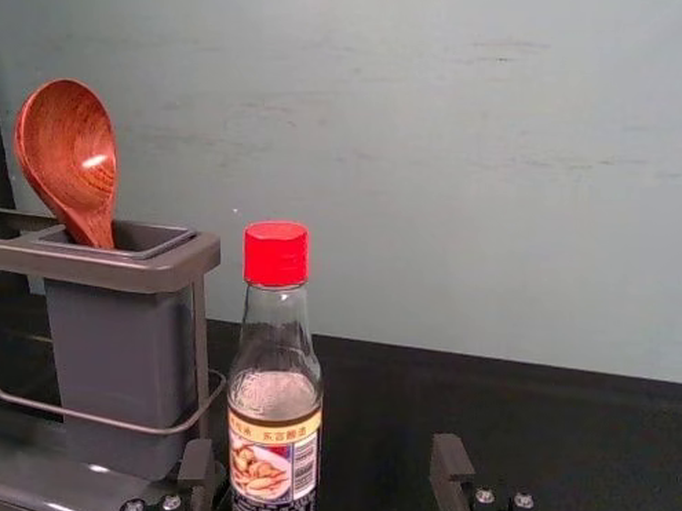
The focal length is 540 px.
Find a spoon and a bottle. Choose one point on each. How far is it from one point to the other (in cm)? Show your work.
Spoon: at (69, 161), depth ≈ 26.9 cm
Bottle: at (274, 420), depth ≈ 24.6 cm
Gap in the image plane ≈ 15.9 cm
Depth gap = 26.9 − 24.6 = 2.3 cm
Straight-line distance = √(gap in the image plane² + depth gap²) = √(15.9² + 2.3²) = 16.1 cm
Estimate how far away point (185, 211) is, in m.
0.860
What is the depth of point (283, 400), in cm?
24.5
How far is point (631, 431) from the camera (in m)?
0.380
